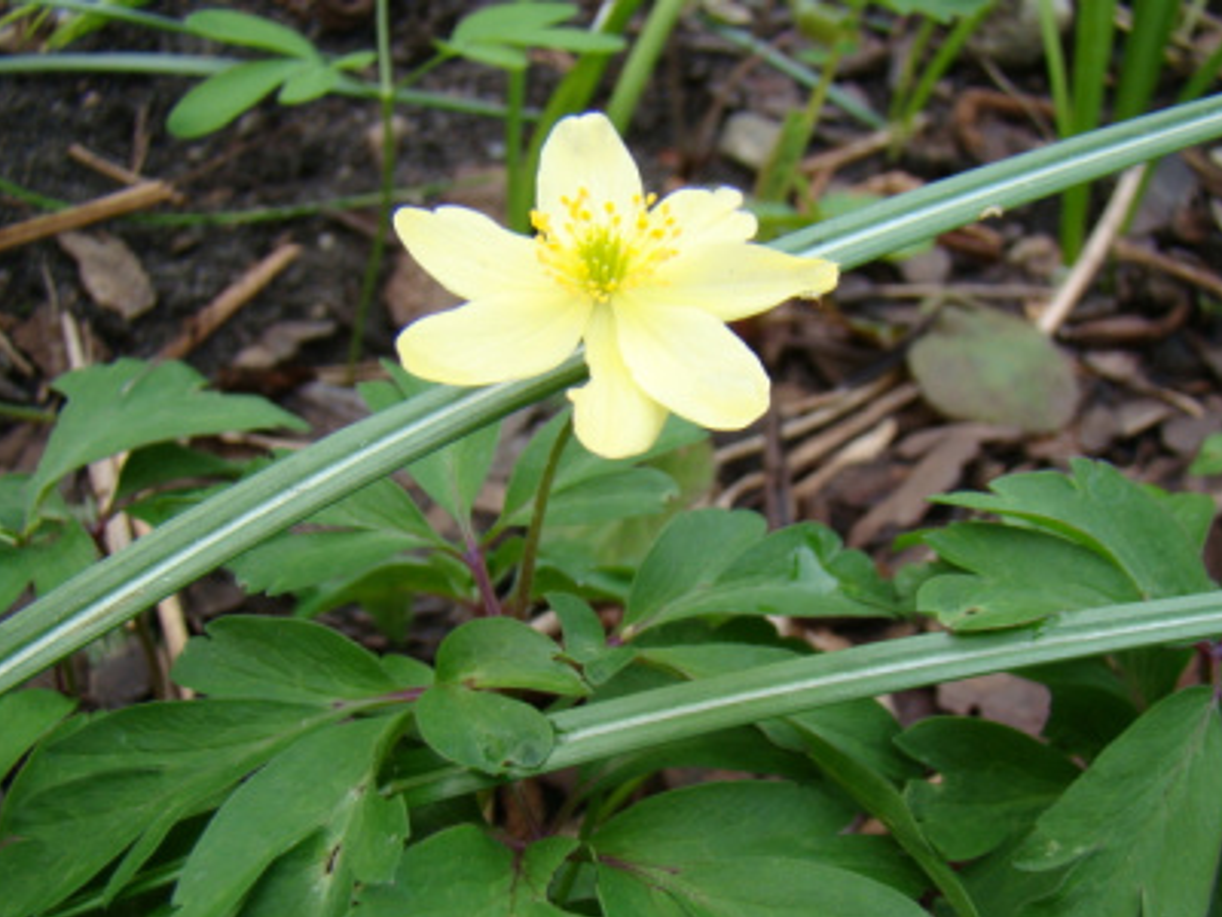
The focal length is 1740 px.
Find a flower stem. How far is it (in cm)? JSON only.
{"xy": [539, 524], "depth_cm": 14.4}
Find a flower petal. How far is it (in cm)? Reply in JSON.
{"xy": [737, 279], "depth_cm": 13.6}
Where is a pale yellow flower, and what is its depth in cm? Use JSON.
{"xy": [606, 294], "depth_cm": 13.7}
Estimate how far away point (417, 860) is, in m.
0.126
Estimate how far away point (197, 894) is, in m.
0.123
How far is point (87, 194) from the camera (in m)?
0.215
